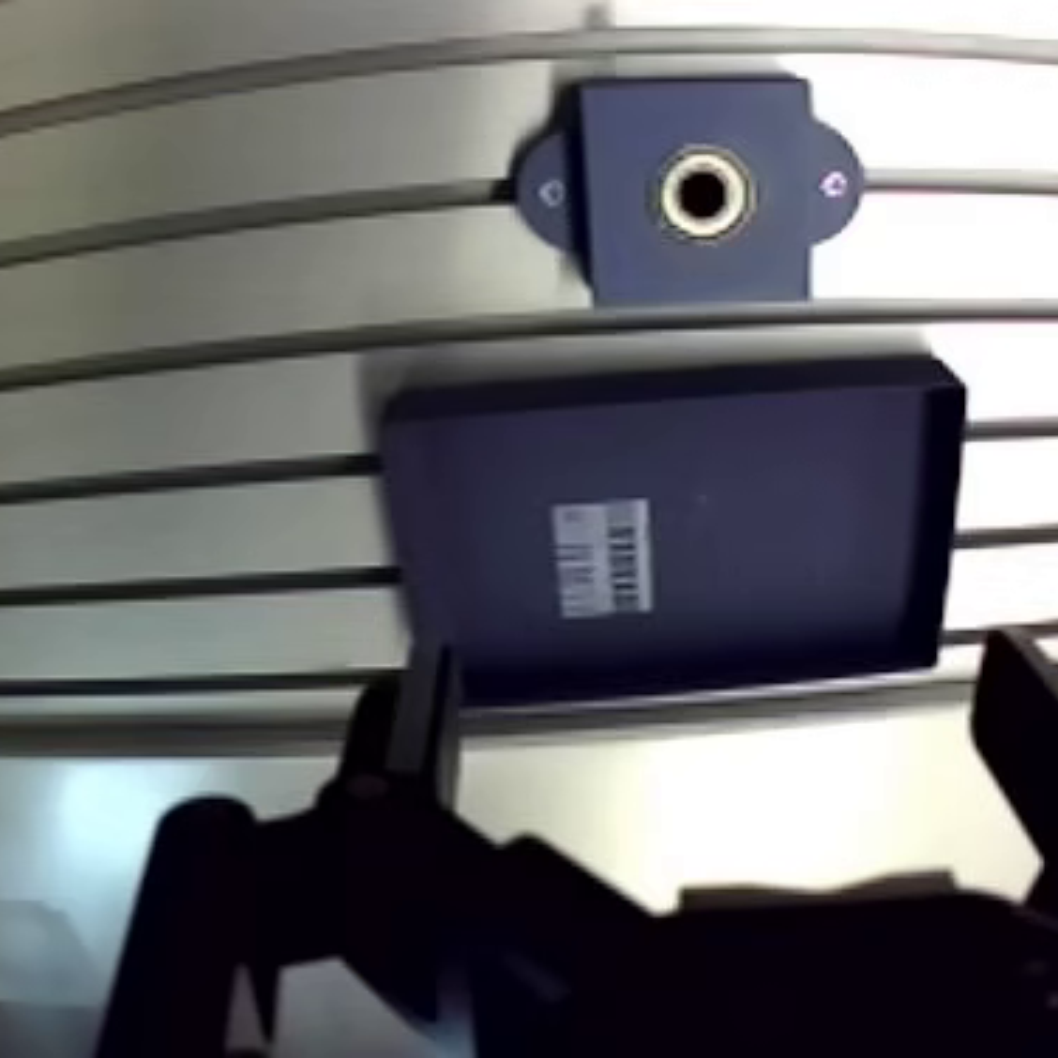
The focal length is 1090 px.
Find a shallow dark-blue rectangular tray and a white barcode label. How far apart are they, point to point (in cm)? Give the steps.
Shallow dark-blue rectangular tray: pixel (823, 536), depth ≈ 41.7 cm
White barcode label: pixel (600, 558), depth ≈ 42.1 cm
Difference across the image ≈ 8.8 cm
Depth difference = 42.1 - 41.7 = 0.4 cm
Distance = √(difference across the image² + depth difference²) = √(8.8² + 0.4²) = 8.8 cm
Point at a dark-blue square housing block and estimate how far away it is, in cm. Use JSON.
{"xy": [614, 249], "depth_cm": 34.2}
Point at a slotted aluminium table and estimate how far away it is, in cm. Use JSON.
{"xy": [49, 367], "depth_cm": 39.2}
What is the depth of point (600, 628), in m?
0.436
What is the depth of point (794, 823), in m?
0.491
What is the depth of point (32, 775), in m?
0.473
